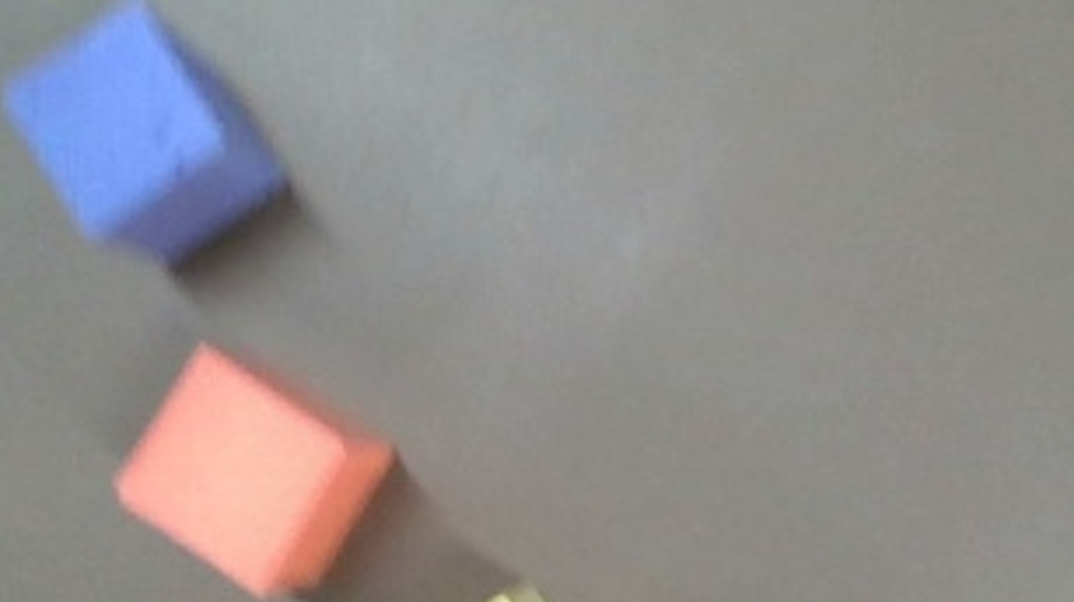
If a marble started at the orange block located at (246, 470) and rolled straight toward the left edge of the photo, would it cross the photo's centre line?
no
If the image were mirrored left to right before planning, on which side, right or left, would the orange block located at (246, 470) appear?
right
